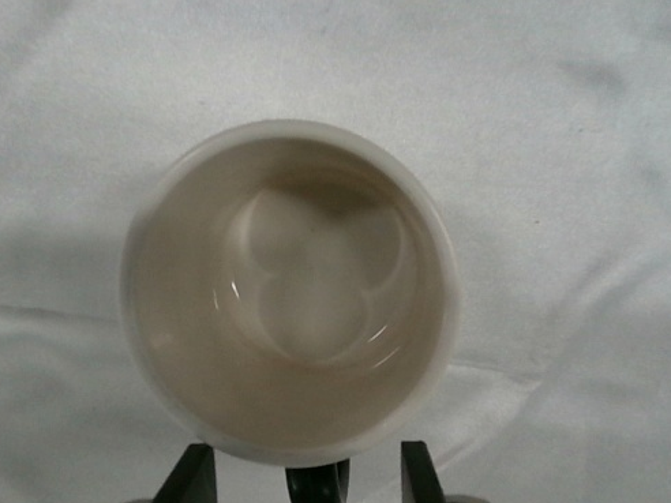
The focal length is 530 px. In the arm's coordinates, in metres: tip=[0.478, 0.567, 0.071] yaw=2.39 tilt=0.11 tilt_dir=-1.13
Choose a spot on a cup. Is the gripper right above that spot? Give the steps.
Cup: pixel (289, 273)
Where the gripper would land: (308, 464)
Offset right in the image ≈ -0.014 m
Offset up in the image ≈ 0.056 m
Image right, in the arm's axes = (cos(yaw), sin(yaw)) = (cos(2.39), sin(2.39)) = (-0.731, 0.683)
Image up, in the arm's axes = (-sin(yaw), cos(yaw)) = (-0.683, -0.731)
Move = offset right × image right + offset up × image up = -0.014 × (-0.731, 0.683) + 0.056 × (-0.683, -0.731) = (-0.028, -0.050) m
New position = tip + move = (0.478, 0.567) + (-0.028, -0.050) = (0.450, 0.517) m
Length of the move = √((-0.028)² + (-0.050)²) = 0.057 m
Lined up (within 0.02 m)? 0.057 ≥ 0.02, so no
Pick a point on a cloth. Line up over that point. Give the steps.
Cloth: pixel (574, 96)
Where the gripper would land: (308, 464)
Offset right in the image ≈ 0.101 m
Offset up in the image ≈ 0.125 m
Image right, in the arm's axes = (cos(yaw), sin(yaw)) = (cos(2.39), sin(2.39)) = (-0.731, 0.683)
Image up, in the arm's axes = (-sin(yaw), cos(yaw)) = (-0.683, -0.731)
Move = offset right × image right + offset up × image up = 0.101 × (-0.731, 0.683) + 0.125 × (-0.683, -0.731) = (-0.159, -0.022) m
New position = tip + move = (0.478, 0.567) + (-0.159, -0.022) = (0.319, 0.545) m
Length of the move = √((-0.159)² + (-0.022)²) = 0.161 m
Lined up already (within 0.02 m)? 0.161 ≥ 0.02, so no
